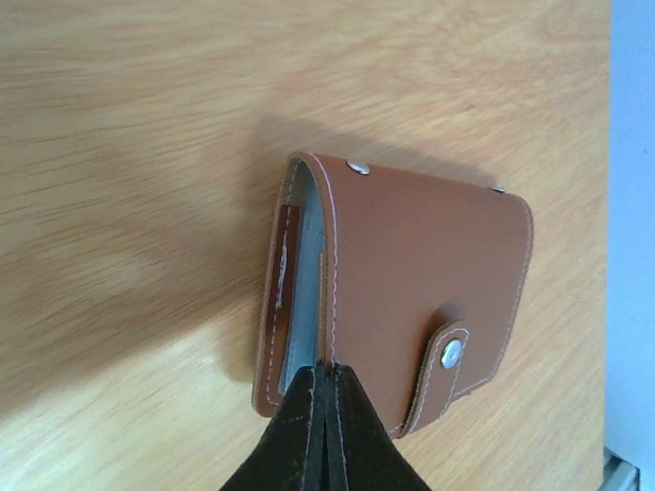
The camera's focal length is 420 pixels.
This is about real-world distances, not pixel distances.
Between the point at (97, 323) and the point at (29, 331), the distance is thirteen millimetres.
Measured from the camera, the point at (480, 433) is two hundred two millimetres away.
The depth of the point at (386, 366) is one hundred eleven millimetres.
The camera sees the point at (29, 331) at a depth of eighty-six millimetres.
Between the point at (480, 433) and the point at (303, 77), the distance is one hundred eighty-two millimetres.
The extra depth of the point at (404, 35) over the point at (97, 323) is thirty-five millimetres.
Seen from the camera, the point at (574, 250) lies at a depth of two hundred twenty-four millimetres.
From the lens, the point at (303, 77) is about one hundred eleven millimetres away.
